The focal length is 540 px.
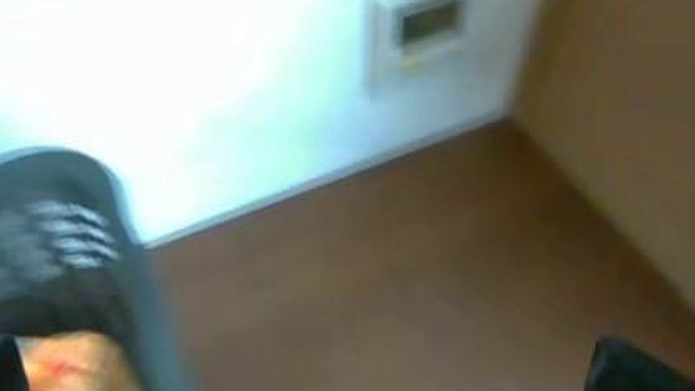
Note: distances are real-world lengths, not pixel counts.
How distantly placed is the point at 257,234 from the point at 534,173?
14.62 inches

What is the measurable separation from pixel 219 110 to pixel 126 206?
210 millimetres

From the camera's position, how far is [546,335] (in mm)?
597

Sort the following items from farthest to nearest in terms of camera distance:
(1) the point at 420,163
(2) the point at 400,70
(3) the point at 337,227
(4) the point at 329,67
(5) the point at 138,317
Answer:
1. (1) the point at 420,163
2. (3) the point at 337,227
3. (2) the point at 400,70
4. (4) the point at 329,67
5. (5) the point at 138,317

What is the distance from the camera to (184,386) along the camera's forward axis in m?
0.285

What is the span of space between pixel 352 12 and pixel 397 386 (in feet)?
1.249

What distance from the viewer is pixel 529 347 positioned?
0.590 meters

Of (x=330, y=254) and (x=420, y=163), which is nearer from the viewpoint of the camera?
(x=330, y=254)

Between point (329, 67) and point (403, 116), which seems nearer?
point (329, 67)

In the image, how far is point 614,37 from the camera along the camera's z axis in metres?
0.570

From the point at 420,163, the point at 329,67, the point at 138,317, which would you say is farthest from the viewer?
the point at 420,163

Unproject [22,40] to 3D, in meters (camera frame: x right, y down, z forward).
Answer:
(-0.255, -0.122, 0.399)

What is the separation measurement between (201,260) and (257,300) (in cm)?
8.9

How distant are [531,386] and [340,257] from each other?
242 millimetres

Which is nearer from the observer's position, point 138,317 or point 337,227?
point 138,317

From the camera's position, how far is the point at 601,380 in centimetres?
9.4

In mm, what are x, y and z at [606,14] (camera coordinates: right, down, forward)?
(269, -190, 569)

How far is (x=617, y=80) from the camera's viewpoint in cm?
58.9

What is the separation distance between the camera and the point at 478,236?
670 mm

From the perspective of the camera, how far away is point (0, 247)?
15.93 inches

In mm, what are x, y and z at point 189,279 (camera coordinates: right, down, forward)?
(-186, 98, 629)

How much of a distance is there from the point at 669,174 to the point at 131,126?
549mm

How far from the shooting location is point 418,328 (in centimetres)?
59.9
